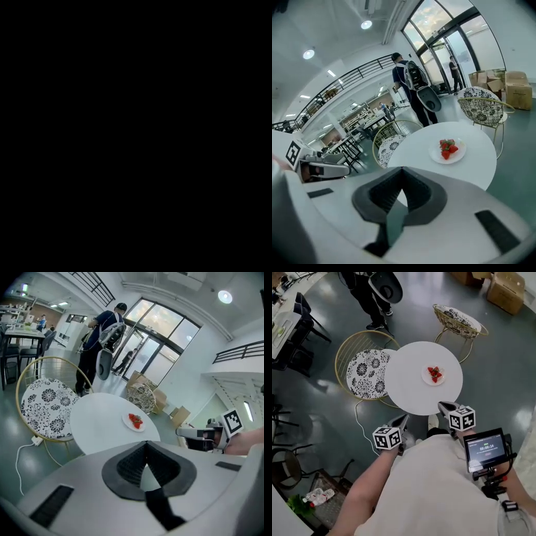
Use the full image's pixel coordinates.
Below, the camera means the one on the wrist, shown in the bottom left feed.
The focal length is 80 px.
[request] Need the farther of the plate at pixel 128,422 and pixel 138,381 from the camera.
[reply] Pixel 138,381 is farther.
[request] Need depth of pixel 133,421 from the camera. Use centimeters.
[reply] Somewhere near 43 centimeters.
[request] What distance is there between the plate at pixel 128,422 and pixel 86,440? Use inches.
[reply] They're about 9 inches apart.
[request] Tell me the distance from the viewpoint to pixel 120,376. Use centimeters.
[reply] Approximately 382 centimeters.
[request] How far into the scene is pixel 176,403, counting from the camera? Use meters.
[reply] About 3.23 meters from the camera.
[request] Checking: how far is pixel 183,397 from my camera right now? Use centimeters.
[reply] 305 centimeters, roughly.
